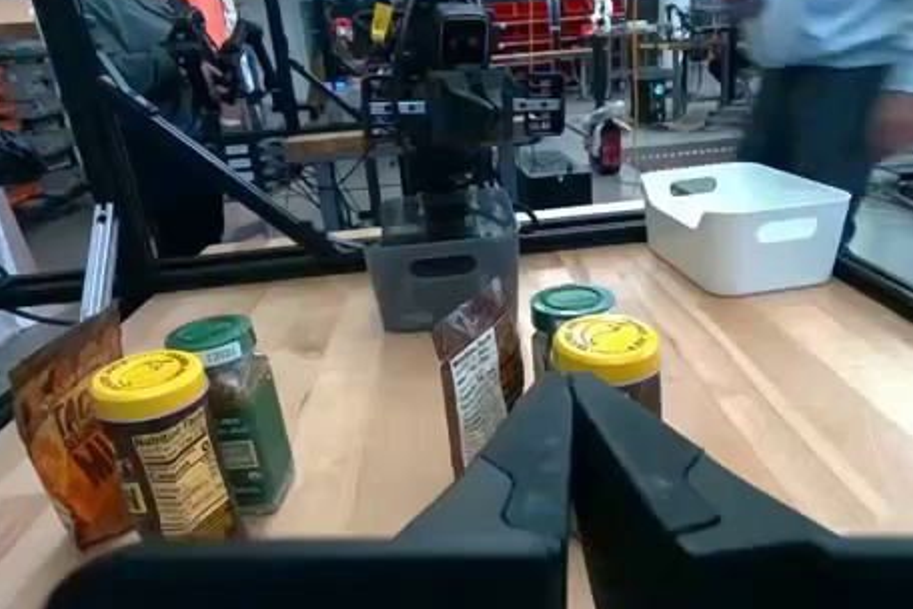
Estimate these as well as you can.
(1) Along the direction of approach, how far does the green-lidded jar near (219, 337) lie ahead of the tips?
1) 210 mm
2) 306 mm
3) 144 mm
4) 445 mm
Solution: 1
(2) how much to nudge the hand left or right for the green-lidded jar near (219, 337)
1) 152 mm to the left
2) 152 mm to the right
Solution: 1
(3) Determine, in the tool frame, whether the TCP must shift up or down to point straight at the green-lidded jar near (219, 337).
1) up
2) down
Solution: 2
